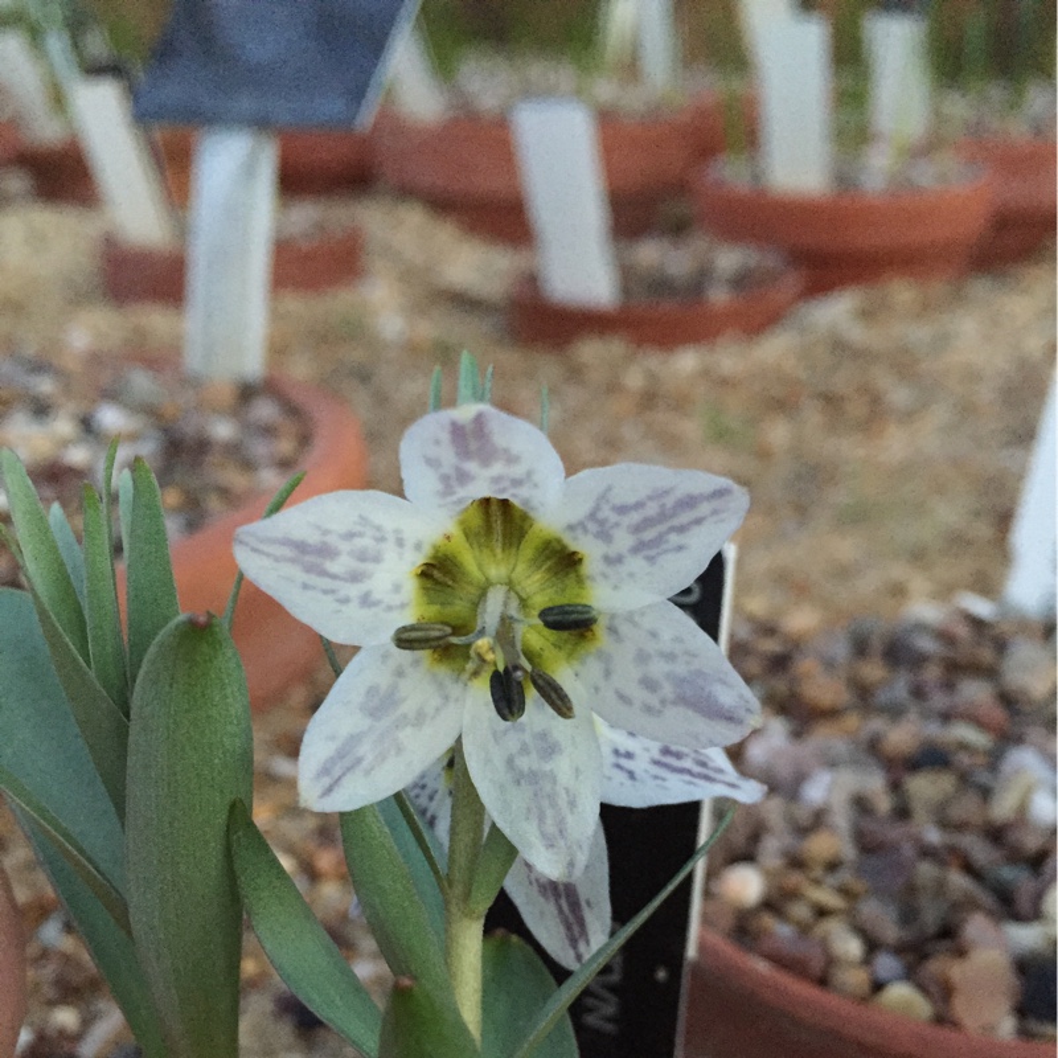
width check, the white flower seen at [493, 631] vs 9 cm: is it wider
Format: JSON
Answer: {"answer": false}
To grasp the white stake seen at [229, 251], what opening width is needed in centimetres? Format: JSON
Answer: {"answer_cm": 1.5}
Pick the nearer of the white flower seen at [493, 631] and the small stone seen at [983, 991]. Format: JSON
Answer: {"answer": "white flower"}
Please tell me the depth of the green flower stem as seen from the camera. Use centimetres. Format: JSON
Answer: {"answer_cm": 15.0}
